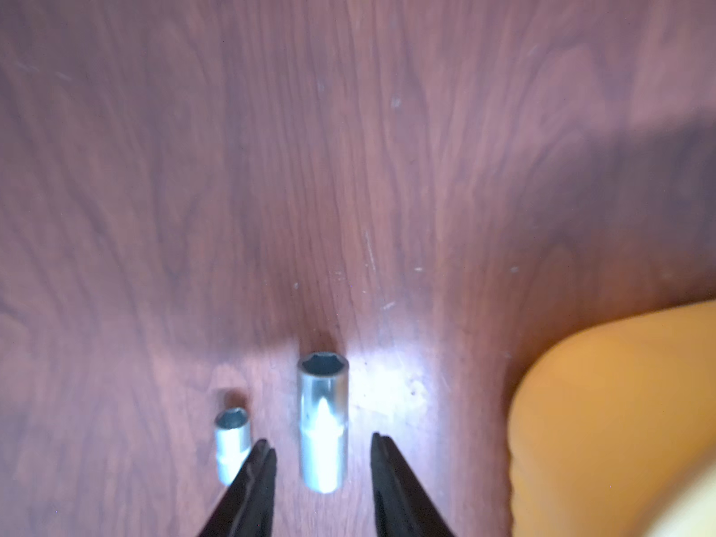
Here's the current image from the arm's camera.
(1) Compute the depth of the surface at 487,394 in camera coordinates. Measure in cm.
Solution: ~13.4 cm
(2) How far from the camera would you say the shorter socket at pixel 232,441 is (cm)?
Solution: ~11.2 cm
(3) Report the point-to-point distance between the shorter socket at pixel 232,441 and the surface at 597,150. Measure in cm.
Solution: ~16.9 cm
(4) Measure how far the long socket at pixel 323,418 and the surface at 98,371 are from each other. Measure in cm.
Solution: ~9.5 cm
